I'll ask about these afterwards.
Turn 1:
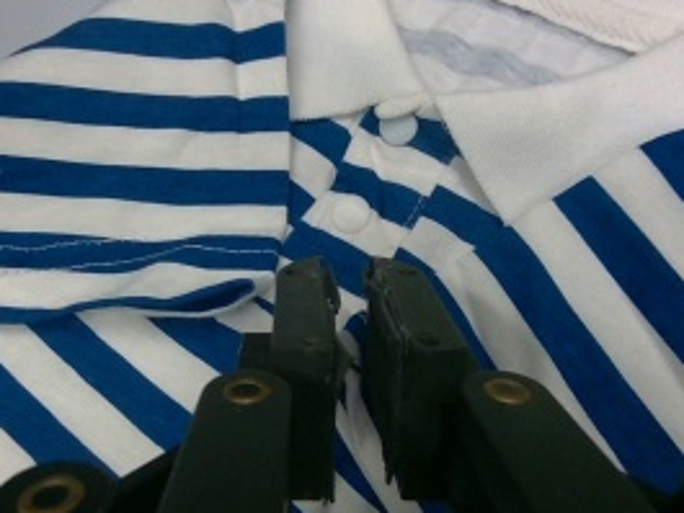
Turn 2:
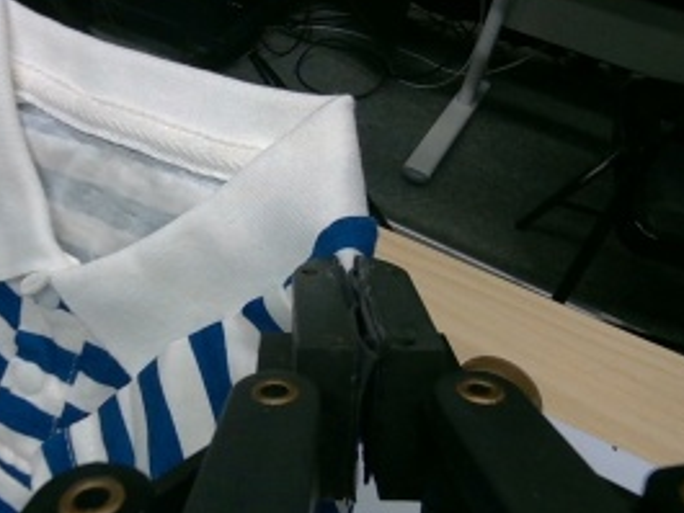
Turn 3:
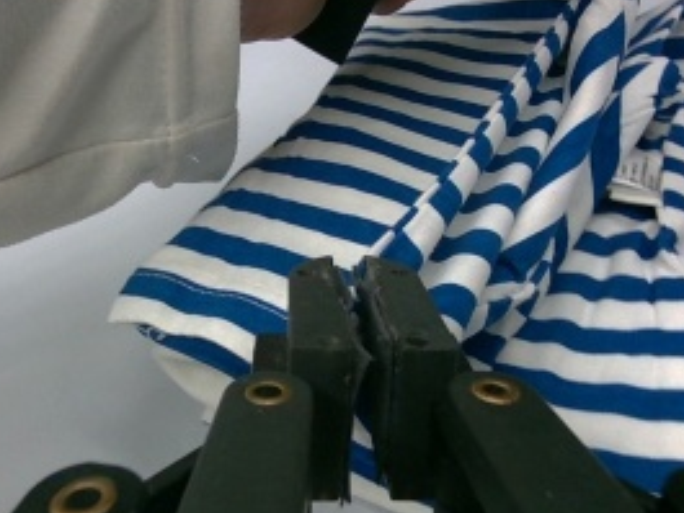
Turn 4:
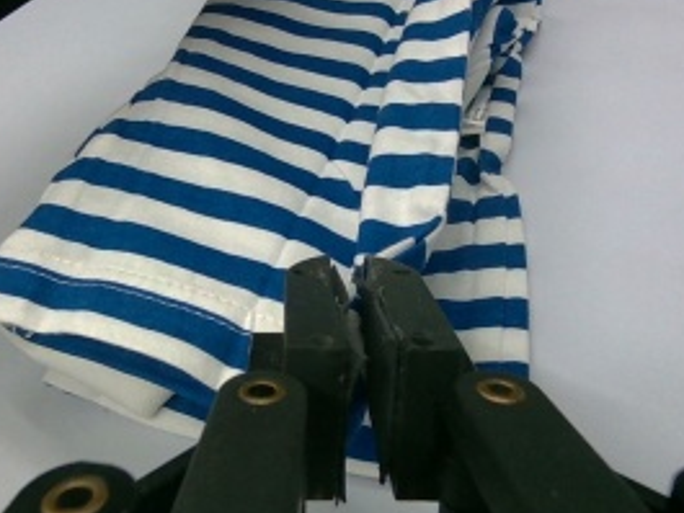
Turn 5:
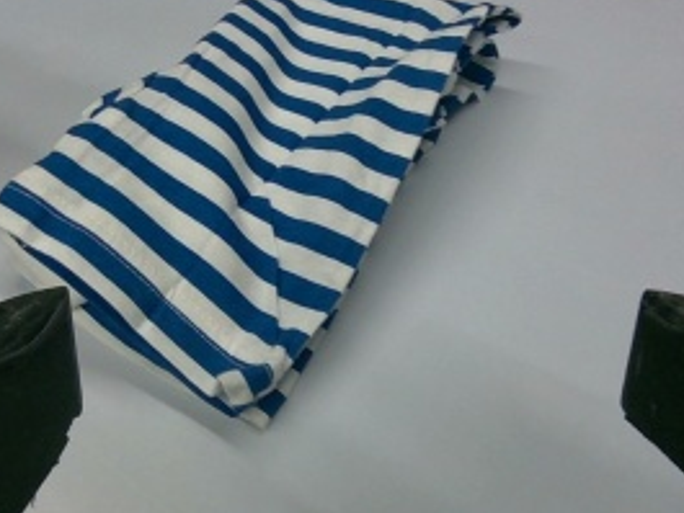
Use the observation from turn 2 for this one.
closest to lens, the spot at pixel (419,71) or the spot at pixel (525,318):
the spot at pixel (525,318)
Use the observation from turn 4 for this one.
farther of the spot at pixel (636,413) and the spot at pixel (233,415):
the spot at pixel (636,413)
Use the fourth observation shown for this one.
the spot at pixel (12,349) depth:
17.8 cm
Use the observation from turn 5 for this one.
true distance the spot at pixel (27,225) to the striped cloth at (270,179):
8.8 cm
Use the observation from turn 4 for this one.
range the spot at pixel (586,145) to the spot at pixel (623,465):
10.0 cm
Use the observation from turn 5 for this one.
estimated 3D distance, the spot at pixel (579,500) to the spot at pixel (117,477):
13.4 cm
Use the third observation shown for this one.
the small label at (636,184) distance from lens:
19.6 cm
